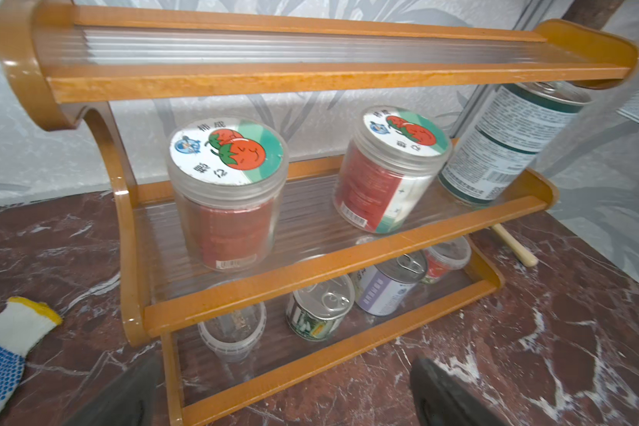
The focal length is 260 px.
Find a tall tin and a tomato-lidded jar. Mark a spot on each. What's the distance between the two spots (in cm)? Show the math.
Tall tin: pixel (530, 110), depth ≈ 24.2 cm
Tomato-lidded jar: pixel (399, 148), depth ≈ 20.7 cm
Offset in the image plane ≈ 14.6 cm
Depth offset = 24.2 - 20.7 = 3.5 cm
Total distance = sqrt(offset in the image plane^2 + depth offset^2) = sqrt(14.6^2 + 3.5^2) = 15.0 cm
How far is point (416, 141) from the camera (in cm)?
21.9
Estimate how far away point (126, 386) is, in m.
0.08
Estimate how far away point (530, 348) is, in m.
0.38
